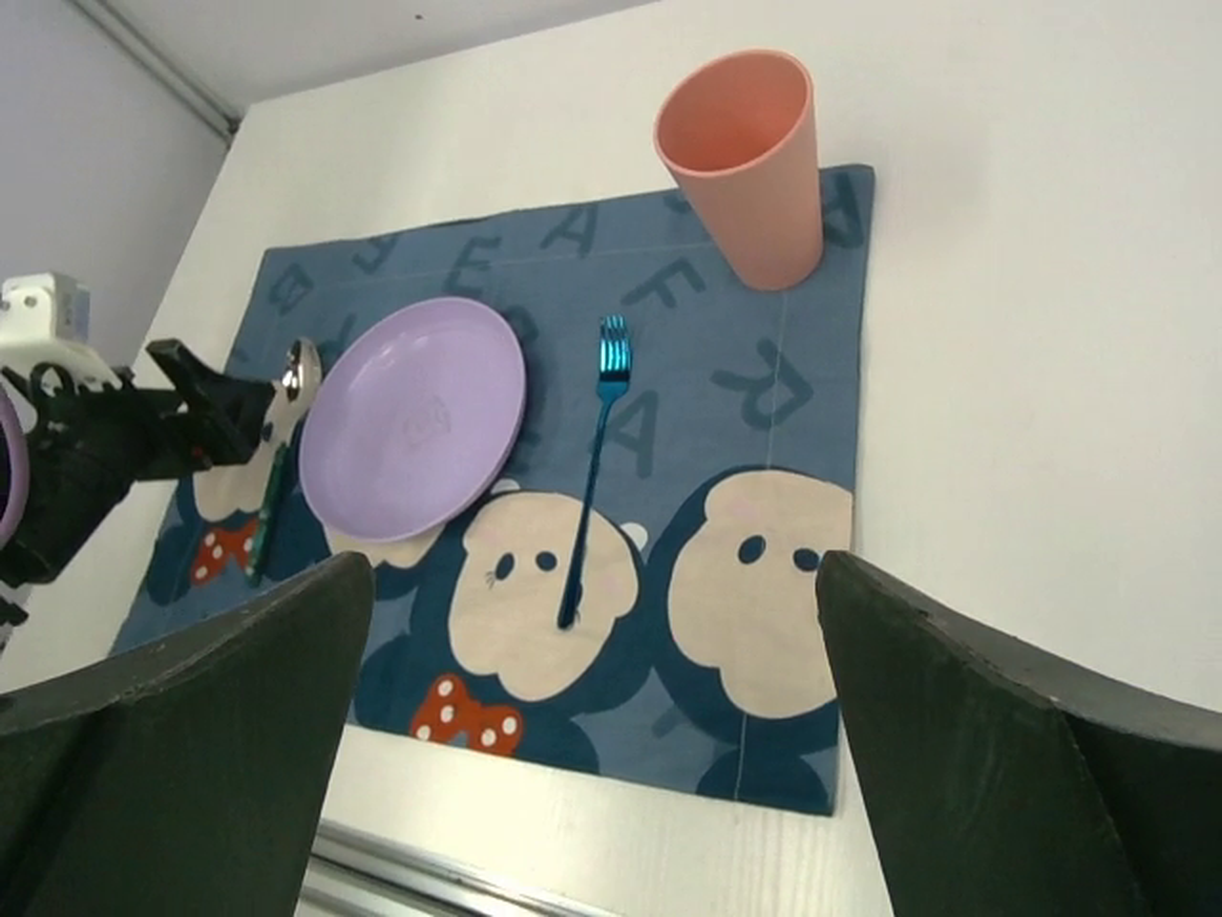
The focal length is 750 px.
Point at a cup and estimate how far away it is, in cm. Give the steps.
Location: (736, 125)
Edges: (729, 53), (745, 284)
Apparent size = sqrt((745 - 729)^2 + (284 - 53)^2) = 232 px
True size: about 13.6 cm
Depth = focal length * true size / apparent size = 750 * 13.6 / 232 = 44.0 cm
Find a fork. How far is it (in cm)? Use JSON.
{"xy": [613, 329], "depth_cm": 53.4}
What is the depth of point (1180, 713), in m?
0.07
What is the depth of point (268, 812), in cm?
10.4
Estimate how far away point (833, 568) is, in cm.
14.3
